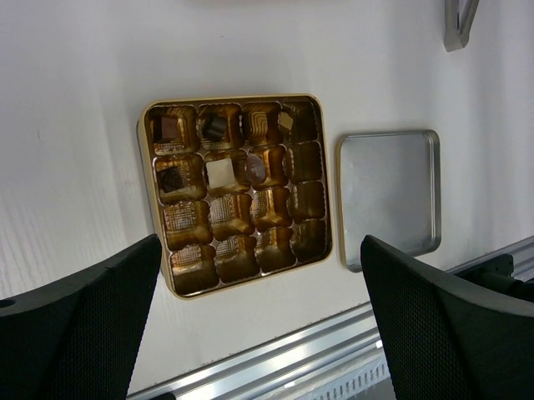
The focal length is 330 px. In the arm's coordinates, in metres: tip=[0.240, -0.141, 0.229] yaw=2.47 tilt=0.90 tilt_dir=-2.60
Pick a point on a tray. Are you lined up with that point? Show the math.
Tray: pixel (247, 229)
Going straight down, the gripper lands at: (180, 210)
Offset right in the picture ≈ 0.067 m
Offset up in the picture ≈ -0.021 m
Picture right, in the arm's axes = (cos(yaw), sin(yaw)) = (cos(2.47), sin(2.47)) = (-0.783, 0.622)
Picture up, in the arm's axes = (-sin(yaw), cos(yaw)) = (-0.622, -0.783)
Move = offset right × picture right + offset up × picture up = 0.067 × (-0.783, 0.622) + (-0.021) × (-0.622, -0.783) = (-0.039, 0.058) m
New position = tip + move = (0.240, -0.141) + (-0.039, 0.058) = (0.201, -0.083) m
Distance to move = √((-0.039)² + 0.058²) = 0.070 m
Lined up (within 0.02 m)? 0.070 ≥ 0.02, so no
